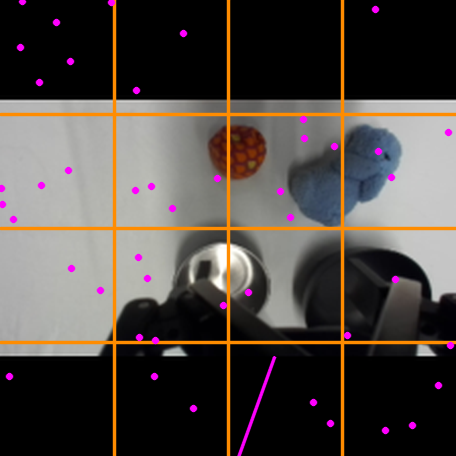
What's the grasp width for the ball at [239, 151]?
2.6 in
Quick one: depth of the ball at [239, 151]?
11.4 in
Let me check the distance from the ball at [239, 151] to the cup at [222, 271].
7.1 in
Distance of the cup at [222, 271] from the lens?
14.8 in
